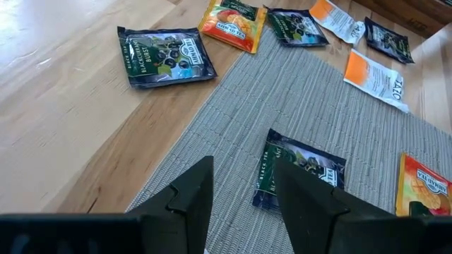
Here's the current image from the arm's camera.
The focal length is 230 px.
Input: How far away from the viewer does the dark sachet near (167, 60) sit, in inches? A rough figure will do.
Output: About 8in
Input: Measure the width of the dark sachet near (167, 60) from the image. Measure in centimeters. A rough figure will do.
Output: About 7cm
